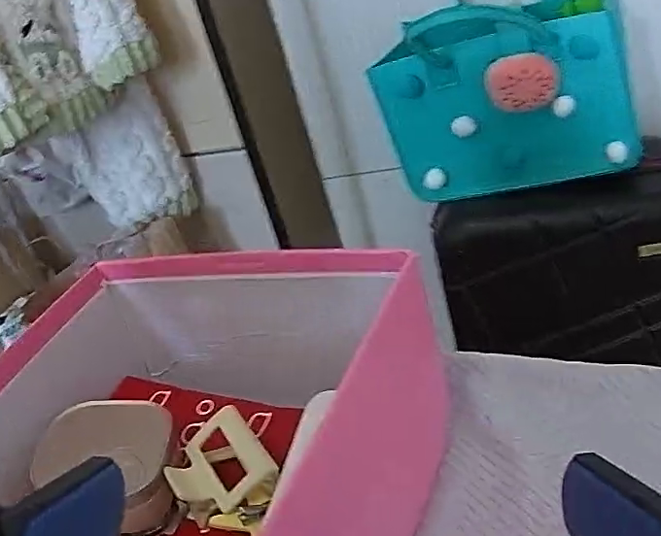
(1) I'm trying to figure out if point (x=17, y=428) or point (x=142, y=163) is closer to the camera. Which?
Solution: point (x=17, y=428)
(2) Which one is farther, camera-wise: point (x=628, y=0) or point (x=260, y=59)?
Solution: point (x=260, y=59)
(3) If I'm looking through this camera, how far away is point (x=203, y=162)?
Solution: 1.33m
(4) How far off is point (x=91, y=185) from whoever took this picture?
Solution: 1.26m
